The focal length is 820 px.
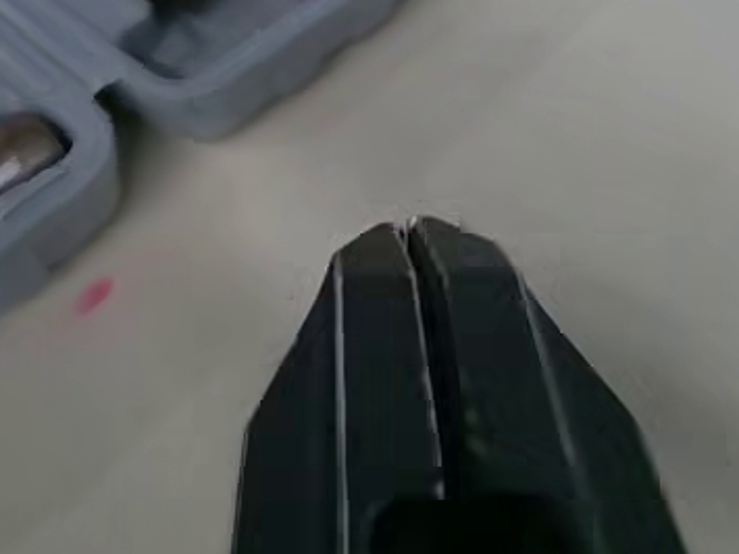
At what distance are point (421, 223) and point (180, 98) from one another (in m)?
0.096

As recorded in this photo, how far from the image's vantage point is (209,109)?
17.1cm

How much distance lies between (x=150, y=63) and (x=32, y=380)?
0.077 meters

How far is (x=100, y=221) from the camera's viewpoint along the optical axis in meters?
0.167

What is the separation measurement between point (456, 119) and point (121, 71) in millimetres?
78

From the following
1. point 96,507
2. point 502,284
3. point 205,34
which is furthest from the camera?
point 205,34

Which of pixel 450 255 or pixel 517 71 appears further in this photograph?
pixel 517 71

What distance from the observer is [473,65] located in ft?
0.651

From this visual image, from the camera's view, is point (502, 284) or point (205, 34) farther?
point (205, 34)

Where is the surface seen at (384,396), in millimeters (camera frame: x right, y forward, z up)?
(1, 64, -9)

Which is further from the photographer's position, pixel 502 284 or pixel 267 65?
pixel 267 65

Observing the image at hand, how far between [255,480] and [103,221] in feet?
0.390

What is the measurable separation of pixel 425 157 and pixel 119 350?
0.079 meters

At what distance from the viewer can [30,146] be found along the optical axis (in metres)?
0.160

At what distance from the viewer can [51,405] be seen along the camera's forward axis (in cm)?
15.6

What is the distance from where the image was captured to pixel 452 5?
0.678ft

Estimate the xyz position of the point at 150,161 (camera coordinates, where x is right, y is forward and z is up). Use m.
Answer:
(-0.051, 0.182, 0.027)

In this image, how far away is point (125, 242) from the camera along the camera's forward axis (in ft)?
0.566

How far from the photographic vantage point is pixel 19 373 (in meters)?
0.158

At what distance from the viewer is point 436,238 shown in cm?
8.4

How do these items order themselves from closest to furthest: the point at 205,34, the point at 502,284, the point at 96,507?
the point at 502,284
the point at 96,507
the point at 205,34

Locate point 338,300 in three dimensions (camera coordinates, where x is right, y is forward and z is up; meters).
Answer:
(-0.003, 0.075, -0.002)

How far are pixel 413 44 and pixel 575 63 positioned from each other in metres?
0.041
